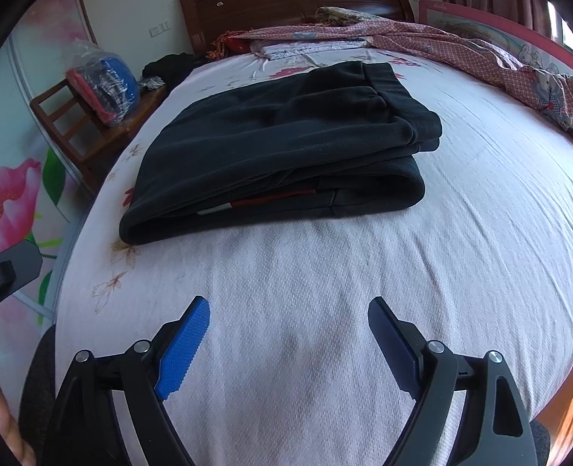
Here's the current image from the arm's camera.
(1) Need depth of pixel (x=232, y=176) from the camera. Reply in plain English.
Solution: It's 15.6 cm away.
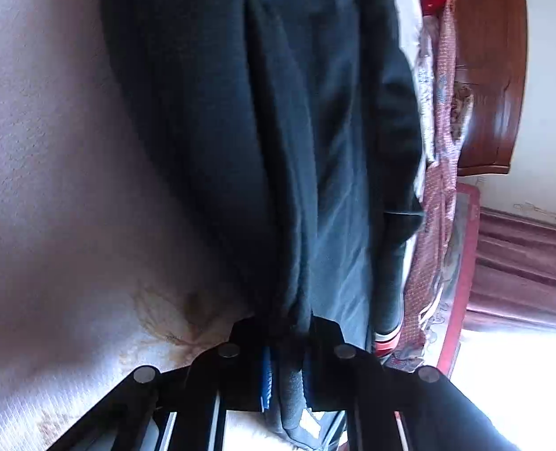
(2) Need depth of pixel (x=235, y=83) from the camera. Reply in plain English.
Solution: It's 6.7 cm away.
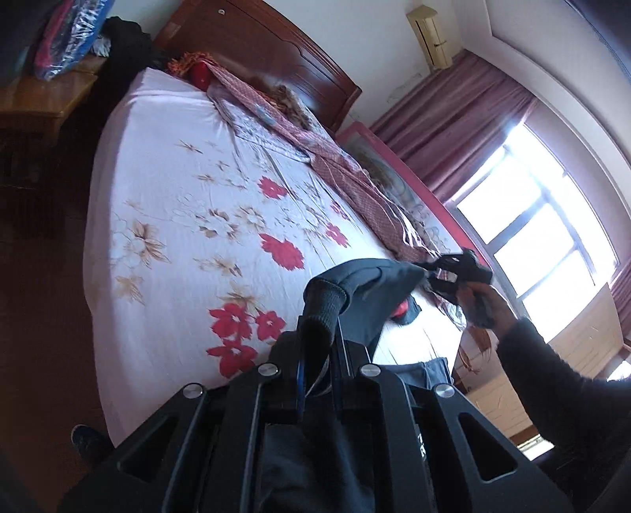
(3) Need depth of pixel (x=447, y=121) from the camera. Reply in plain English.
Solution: It's 199.8 cm away.
